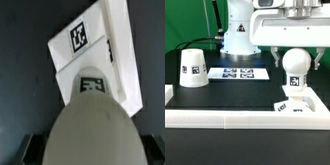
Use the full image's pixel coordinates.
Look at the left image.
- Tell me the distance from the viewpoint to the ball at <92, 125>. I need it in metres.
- around 0.06 metres
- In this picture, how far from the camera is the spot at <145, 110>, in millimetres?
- around 209 millimetres
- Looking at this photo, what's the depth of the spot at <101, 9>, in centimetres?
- around 16 centimetres
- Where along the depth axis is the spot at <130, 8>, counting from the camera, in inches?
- around 7 inches
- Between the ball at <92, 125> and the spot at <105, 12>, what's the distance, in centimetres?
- around 12 centimetres
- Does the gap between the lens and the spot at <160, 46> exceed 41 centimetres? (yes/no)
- no
